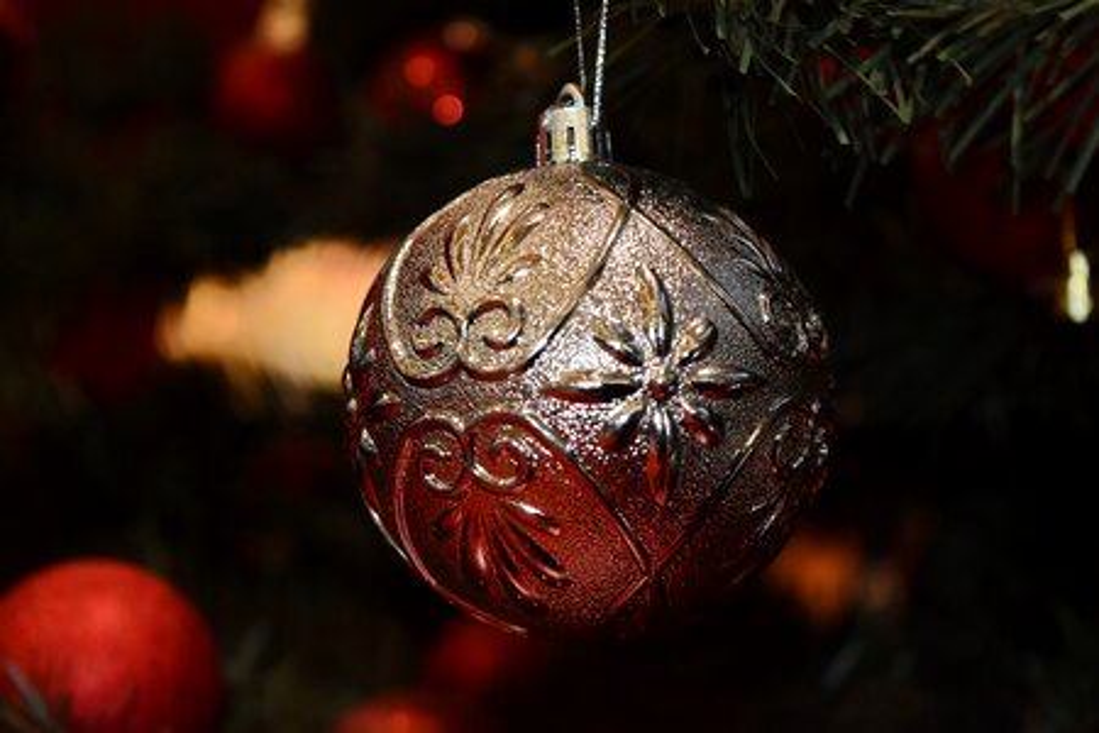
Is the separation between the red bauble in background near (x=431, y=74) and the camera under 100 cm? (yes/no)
yes

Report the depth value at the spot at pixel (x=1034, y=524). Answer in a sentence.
Looking through the camera, the spot at pixel (x=1034, y=524) is about 66.6 cm away.

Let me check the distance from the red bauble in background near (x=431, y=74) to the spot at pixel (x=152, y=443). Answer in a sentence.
Between the red bauble in background near (x=431, y=74) and the spot at pixel (x=152, y=443), the distance is 16.6 cm.

